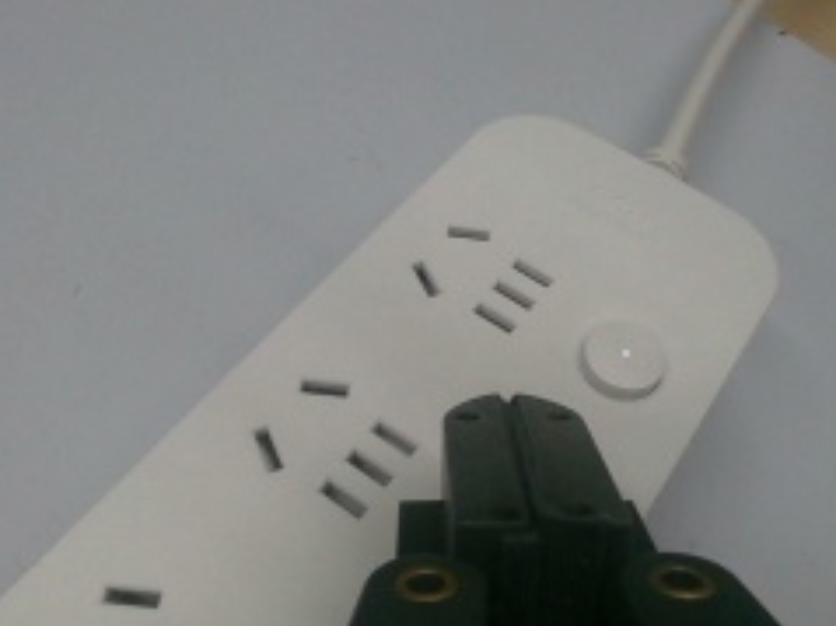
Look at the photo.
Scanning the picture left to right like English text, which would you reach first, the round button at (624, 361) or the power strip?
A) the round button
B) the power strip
B
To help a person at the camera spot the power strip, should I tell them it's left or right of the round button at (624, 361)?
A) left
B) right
A
